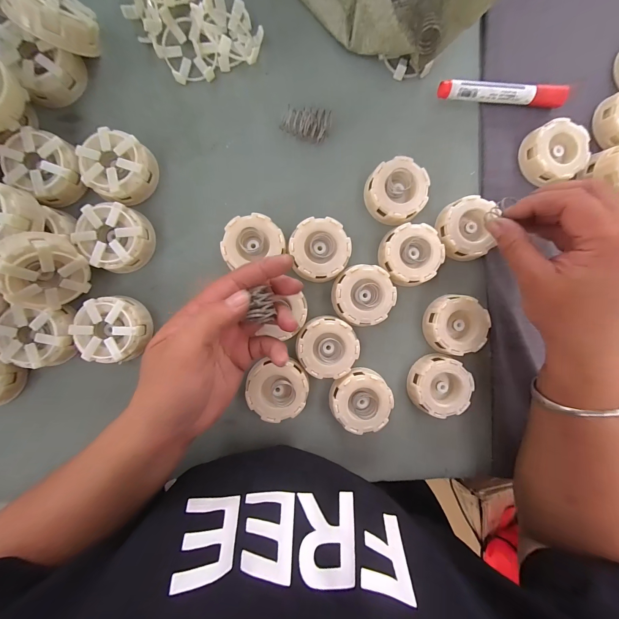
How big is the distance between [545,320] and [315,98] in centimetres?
29.8

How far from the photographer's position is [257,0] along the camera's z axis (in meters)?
0.272

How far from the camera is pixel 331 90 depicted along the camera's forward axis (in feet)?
0.935

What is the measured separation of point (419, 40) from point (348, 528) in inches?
17.34

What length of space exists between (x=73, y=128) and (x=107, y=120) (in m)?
0.035

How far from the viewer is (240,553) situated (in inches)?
6.86

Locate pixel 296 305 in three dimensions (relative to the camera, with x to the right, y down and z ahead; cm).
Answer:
(-1.3, -0.4, 27.1)

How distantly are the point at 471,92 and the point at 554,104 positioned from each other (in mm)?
91

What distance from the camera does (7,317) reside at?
238 mm

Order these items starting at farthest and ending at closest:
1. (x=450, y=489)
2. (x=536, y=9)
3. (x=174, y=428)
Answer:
1. (x=450, y=489)
2. (x=536, y=9)
3. (x=174, y=428)

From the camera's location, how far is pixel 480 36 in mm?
289

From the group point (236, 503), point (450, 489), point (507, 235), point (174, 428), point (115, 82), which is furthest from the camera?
point (450, 489)

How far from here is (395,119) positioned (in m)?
0.290

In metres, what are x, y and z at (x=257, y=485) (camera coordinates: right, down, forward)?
(-0.042, 0.143, 0.226)

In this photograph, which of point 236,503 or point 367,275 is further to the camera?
point 367,275

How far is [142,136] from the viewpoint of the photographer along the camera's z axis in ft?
0.861

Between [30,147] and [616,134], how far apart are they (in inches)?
22.18

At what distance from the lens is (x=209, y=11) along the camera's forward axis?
25.2 centimetres

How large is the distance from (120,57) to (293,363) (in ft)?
1.107

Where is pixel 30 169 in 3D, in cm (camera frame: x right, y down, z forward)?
(-24.3, -12.2, 24.1)

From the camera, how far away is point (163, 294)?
29.4 centimetres

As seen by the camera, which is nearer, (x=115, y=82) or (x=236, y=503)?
(x=236, y=503)

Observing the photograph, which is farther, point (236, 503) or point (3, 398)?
point (3, 398)
